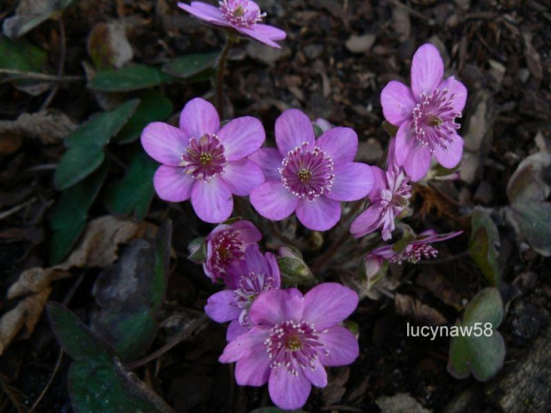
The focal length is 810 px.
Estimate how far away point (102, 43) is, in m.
0.204
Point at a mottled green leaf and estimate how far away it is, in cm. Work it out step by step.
Pixel: (73, 214)
Endpoints: (50, 263), (106, 163)
Size in pixels = √((106 - 50)² + (263 - 163)²) = 115 px
Actual size ≈ 2.7 cm
Distance = focal length · actual size / size in pixels = 810 · 2.7 / 115 = 19.0 cm
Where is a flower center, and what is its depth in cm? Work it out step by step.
Pixel: (435, 119)
Endpoints: (432, 152), (438, 89)
Size in pixels = √((438 - 432)² + (152 - 89)²) = 63 px
Actual size ≈ 1.2 cm
Distance = focal length · actual size / size in pixels = 810 · 1.2 / 63 = 15.4 cm
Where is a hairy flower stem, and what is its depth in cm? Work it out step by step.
Pixel: (221, 75)
Endpoints: (220, 119), (227, 35)
Size in pixels = √((227 - 220)² + (119 - 35)²) = 84 px
Actual size ≈ 1.7 cm
Distance = focal length · actual size / size in pixels = 810 · 1.7 / 84 = 16.4 cm
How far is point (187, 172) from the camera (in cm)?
15.0
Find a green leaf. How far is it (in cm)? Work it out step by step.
Pixel: (132, 295)
Endpoints: (122, 359), (163, 226)
Size in pixels = √((163 - 122)² + (359 - 226)²) = 139 px
Actual size ≈ 3.0 cm
Distance = focal length · actual size / size in pixels = 810 · 3.0 / 139 = 17.5 cm
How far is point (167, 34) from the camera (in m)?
0.218
